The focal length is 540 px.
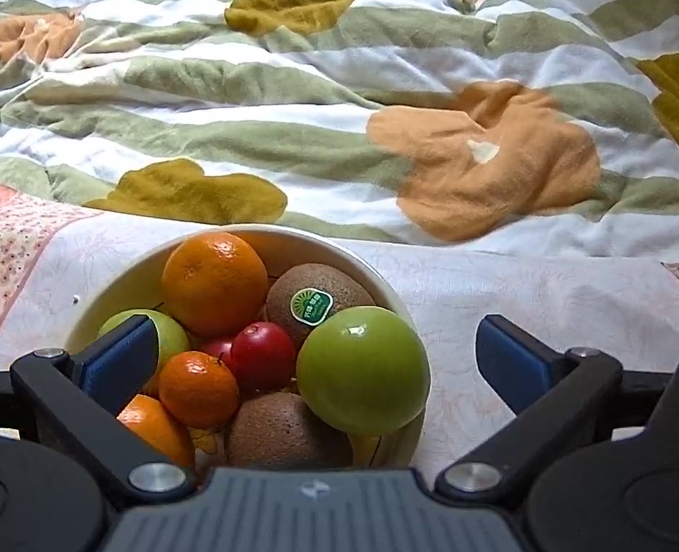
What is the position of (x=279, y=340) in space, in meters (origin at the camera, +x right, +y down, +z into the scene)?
(-0.028, 0.030, 0.250)

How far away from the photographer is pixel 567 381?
8.6cm

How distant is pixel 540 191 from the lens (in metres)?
0.570

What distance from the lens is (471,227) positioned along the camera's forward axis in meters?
0.559

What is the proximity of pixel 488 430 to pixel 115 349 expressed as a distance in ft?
0.662

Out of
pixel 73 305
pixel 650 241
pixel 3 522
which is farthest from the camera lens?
pixel 650 241

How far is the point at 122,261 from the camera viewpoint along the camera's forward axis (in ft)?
1.155

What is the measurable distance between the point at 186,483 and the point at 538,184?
577mm

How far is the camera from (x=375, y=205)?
58.2cm

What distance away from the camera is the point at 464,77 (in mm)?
668

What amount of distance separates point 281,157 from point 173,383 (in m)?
0.452

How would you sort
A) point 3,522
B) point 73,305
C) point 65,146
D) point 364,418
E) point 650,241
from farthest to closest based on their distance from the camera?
point 65,146
point 650,241
point 73,305
point 364,418
point 3,522

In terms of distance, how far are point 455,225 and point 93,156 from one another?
1.732ft

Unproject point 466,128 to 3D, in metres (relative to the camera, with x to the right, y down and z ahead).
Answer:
(0.159, -0.178, 0.633)

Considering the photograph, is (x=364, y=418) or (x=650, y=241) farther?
(x=650, y=241)

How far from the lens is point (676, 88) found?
0.627m

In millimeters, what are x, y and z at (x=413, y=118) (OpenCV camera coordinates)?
(93, -193, 643)

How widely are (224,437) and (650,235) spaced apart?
1.547 ft

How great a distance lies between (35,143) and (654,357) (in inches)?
35.33

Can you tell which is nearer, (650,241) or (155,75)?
(650,241)

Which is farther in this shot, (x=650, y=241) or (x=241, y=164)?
(x=241, y=164)

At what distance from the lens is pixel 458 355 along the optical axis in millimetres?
286

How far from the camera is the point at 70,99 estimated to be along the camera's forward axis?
0.799 m
